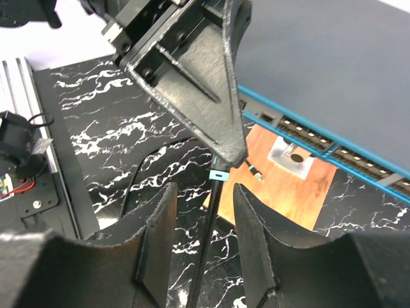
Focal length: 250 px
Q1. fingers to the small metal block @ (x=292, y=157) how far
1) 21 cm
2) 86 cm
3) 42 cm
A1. 3

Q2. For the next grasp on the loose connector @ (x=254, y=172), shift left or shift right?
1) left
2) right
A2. 2

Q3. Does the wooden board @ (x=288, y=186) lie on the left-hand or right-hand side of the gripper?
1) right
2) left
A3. 1

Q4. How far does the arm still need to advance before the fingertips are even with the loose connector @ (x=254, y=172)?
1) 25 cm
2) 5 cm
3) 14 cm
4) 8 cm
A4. 1

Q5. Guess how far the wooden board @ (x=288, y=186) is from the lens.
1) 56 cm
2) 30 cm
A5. 1

